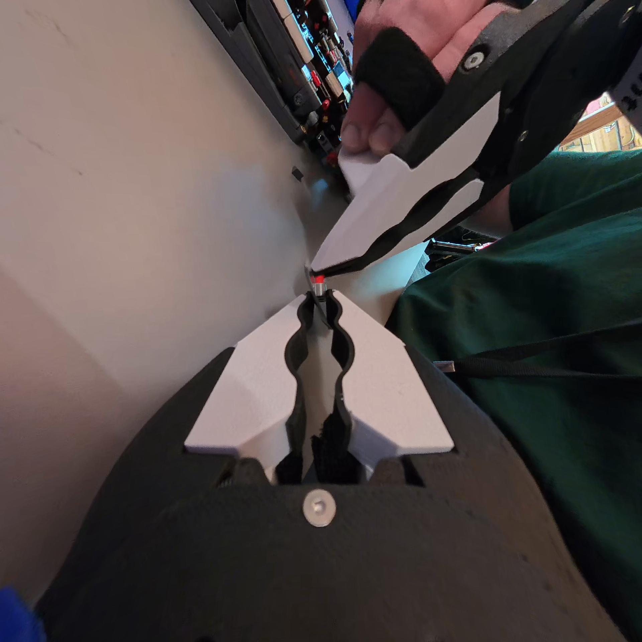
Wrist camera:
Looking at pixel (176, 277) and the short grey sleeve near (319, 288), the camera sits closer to pixel (176, 277).
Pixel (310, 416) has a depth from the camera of 156 mm.
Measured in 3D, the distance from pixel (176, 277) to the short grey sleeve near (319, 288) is 67 mm.
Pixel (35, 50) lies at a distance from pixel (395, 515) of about 183 mm.
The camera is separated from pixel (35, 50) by 97 mm.
